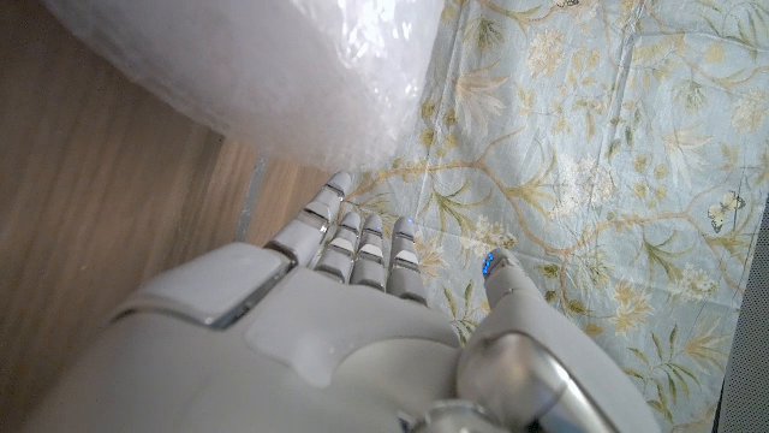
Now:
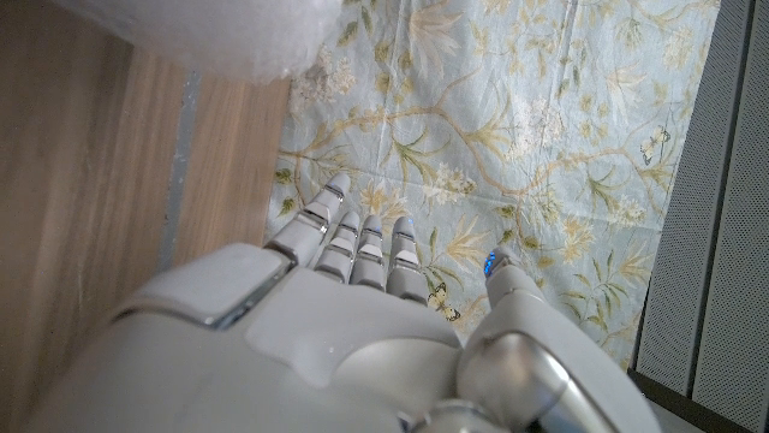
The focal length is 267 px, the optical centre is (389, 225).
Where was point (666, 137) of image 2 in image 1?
[740, 204]
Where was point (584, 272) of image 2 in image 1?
[641, 347]
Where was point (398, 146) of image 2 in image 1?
[438, 196]
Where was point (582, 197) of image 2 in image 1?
[637, 262]
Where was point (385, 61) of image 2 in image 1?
[430, 118]
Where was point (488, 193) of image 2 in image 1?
[530, 249]
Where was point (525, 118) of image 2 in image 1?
[572, 176]
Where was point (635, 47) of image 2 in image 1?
[696, 109]
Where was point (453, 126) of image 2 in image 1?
[495, 181]
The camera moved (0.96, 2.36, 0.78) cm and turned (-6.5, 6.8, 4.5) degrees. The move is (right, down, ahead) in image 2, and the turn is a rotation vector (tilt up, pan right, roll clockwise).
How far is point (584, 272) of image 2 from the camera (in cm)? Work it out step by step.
Same point in image 1: (641, 347)
Lens distortion: small, but non-square pixels can throw off triangulation
Depth by eye ≈ 58.5 cm
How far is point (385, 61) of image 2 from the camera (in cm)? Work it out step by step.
Same point in image 1: (430, 118)
Lens distortion: small, but non-square pixels can throw off triangulation
Depth by eye ≈ 47.1 cm
